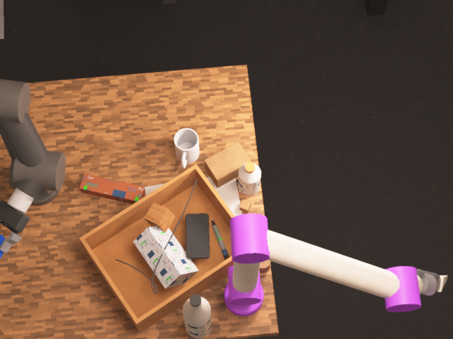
The distance from the camera to the mug at (186, 146) is 2.78 meters.
The Euclidean distance from the phone at (197, 236) to the spot at pixel (245, 218) measures 0.57 meters.
The estimated distance from the bottle at (197, 316) to the spot at pixel (146, 320) is 0.19 meters.
The spot at pixel (183, 192) sits 2.72 meters from the camera.
